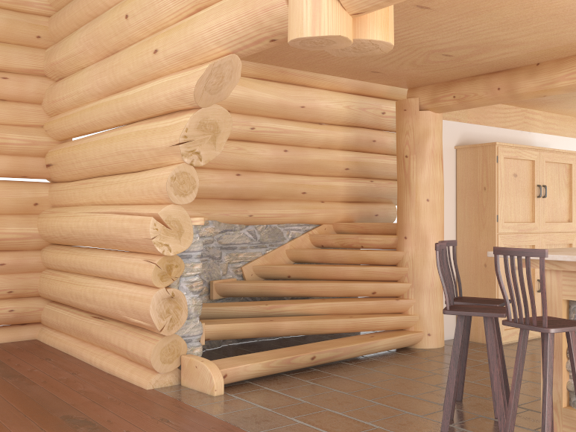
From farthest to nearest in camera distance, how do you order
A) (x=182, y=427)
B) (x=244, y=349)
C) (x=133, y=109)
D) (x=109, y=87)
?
(x=244, y=349)
(x=109, y=87)
(x=133, y=109)
(x=182, y=427)

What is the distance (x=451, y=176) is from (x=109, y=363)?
463 cm

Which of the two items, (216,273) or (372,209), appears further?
(372,209)

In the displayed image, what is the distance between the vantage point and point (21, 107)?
26.3 ft

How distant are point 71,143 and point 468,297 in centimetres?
480

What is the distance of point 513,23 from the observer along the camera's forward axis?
17.2ft

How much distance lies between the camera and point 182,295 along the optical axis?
5880 mm

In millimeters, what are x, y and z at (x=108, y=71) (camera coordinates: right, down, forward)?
(-1788, -1436, 6535)

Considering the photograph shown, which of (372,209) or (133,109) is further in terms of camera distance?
(372,209)

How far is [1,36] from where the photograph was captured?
25.8 feet

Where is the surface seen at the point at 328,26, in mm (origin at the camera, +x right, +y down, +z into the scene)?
(241, -1138, 3970)

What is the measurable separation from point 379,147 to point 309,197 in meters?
1.48

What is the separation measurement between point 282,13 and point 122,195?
2917 millimetres

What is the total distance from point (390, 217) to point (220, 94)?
4.54 metres

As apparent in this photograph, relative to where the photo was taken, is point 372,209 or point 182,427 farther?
point 372,209

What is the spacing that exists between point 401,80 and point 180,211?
304 centimetres

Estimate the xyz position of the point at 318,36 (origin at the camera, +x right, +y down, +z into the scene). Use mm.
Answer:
(183, -1077, 3974)

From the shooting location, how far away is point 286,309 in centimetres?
722

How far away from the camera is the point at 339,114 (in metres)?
8.66

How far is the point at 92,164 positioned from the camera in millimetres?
7030

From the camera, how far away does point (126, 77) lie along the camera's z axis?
20.5ft

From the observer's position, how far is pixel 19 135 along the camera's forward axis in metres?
7.96

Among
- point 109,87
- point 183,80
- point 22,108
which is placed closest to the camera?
point 183,80
